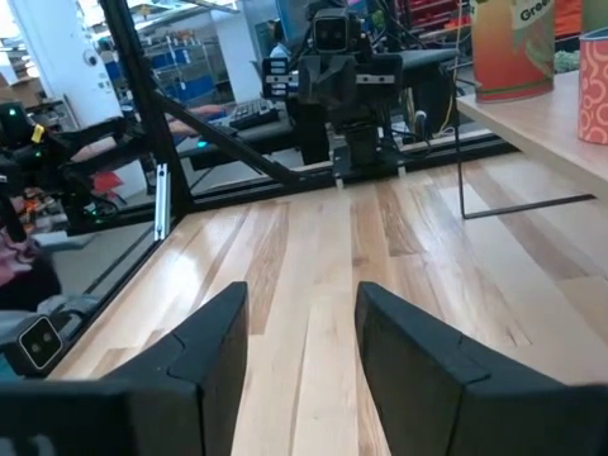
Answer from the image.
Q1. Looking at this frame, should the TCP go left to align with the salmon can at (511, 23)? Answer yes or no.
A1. no

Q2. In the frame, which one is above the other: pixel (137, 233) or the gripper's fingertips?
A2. pixel (137, 233)

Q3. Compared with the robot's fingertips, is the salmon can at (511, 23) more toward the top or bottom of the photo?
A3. top

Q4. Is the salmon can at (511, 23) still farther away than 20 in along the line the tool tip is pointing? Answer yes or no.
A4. no

